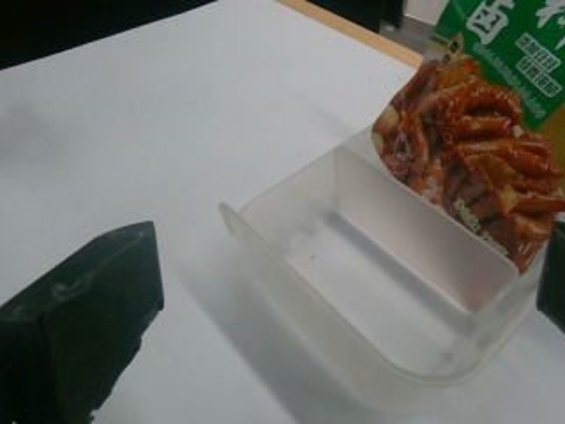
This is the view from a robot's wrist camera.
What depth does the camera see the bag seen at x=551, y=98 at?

Approximately 17.1 cm.

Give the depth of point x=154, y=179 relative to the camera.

Approximately 32.6 cm.

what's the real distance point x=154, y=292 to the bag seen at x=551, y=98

Approximately 19.1 cm.

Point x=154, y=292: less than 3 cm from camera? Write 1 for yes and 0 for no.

0

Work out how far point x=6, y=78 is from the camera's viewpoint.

Approximately 43.9 cm.

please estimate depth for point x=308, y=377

Approximately 21.3 cm.

